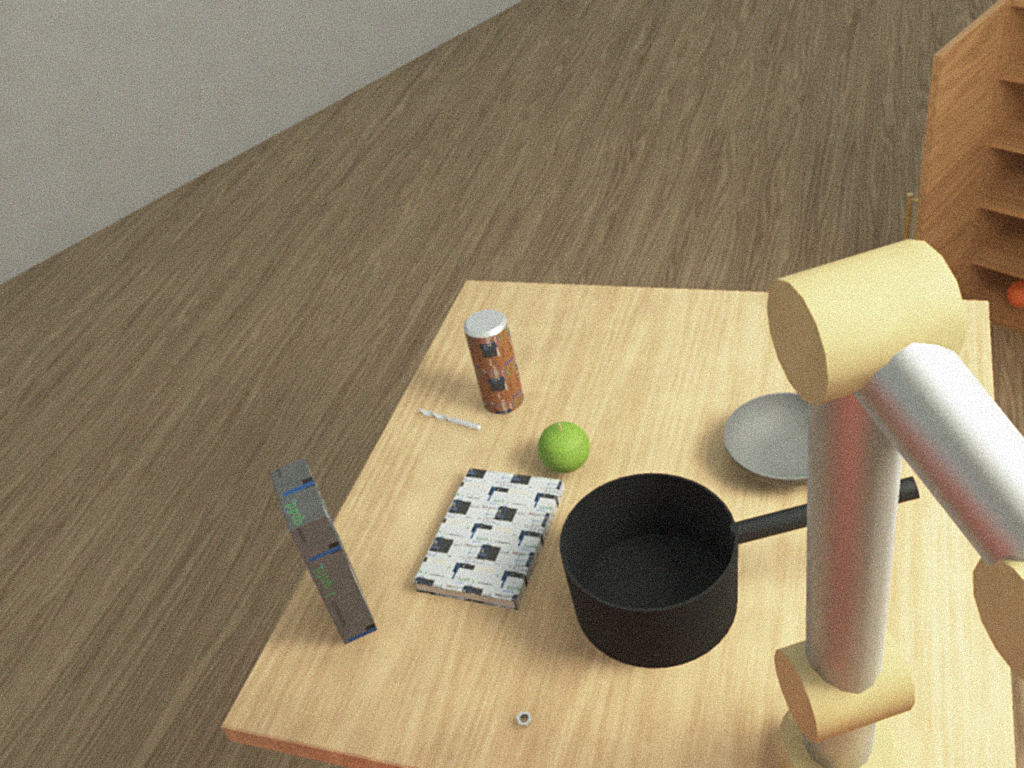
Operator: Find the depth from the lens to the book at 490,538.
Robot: 109 centimeters
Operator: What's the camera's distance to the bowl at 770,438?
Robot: 115 centimeters
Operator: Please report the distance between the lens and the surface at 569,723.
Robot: 92 centimeters
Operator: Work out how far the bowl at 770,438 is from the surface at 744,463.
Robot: 6 centimeters
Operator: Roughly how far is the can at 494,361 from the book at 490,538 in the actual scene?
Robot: 22 centimeters
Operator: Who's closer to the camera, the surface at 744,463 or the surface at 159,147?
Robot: the surface at 744,463
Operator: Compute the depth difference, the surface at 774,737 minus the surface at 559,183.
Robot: -212 centimeters
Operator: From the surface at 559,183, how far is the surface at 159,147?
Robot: 138 centimeters
